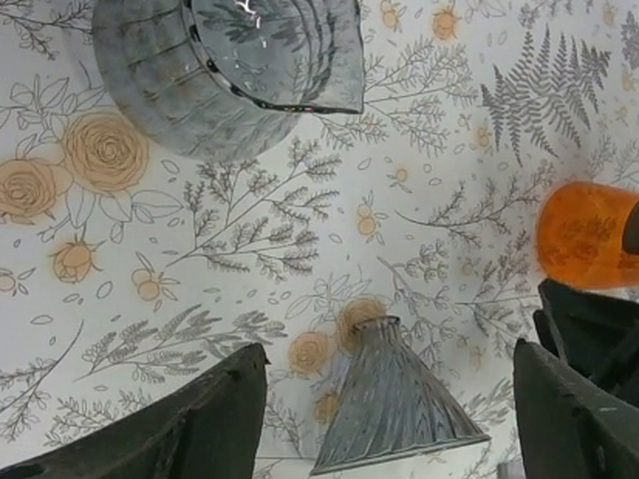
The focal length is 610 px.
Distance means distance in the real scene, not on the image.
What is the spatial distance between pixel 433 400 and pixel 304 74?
19.4cm

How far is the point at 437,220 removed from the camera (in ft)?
1.368

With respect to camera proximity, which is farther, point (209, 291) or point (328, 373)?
point (328, 373)

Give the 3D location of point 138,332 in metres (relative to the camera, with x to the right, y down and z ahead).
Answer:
(-0.093, 0.049, 0.325)

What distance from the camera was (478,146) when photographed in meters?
0.431

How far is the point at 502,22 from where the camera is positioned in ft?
1.426

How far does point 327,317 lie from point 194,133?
14.4 centimetres

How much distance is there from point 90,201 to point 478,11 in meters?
0.286

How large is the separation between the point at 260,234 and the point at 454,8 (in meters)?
0.206

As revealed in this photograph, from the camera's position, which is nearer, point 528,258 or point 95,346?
point 95,346

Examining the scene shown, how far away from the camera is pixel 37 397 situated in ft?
0.997

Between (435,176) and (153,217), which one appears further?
(435,176)

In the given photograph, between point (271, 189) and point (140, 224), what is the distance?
0.075 metres

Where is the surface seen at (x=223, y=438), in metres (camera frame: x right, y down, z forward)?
(-0.017, 0.037, 0.112)

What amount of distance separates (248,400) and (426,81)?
320mm

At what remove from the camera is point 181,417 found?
0.321ft

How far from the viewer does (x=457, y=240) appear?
42.7cm

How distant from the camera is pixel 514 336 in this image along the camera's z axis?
46.2 centimetres

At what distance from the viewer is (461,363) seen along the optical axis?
17.22 inches

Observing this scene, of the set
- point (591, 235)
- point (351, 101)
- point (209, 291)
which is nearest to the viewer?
point (351, 101)

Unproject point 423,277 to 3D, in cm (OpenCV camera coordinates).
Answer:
(7.2, 2.6, 41.4)

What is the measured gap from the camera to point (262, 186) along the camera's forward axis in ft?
1.160

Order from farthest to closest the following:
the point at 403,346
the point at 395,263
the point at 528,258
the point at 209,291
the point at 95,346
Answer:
the point at 528,258, the point at 395,263, the point at 403,346, the point at 209,291, the point at 95,346
